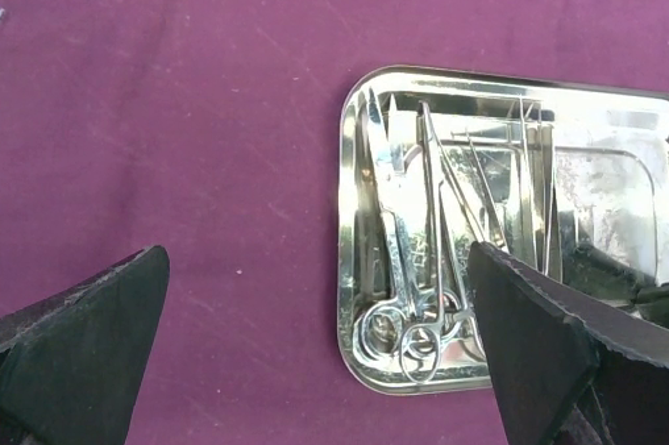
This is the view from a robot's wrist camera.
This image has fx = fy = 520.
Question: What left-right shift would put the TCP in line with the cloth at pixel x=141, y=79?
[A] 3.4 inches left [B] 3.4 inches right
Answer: [A]

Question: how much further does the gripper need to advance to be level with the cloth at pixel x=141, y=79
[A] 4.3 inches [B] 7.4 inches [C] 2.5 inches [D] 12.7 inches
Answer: [A]

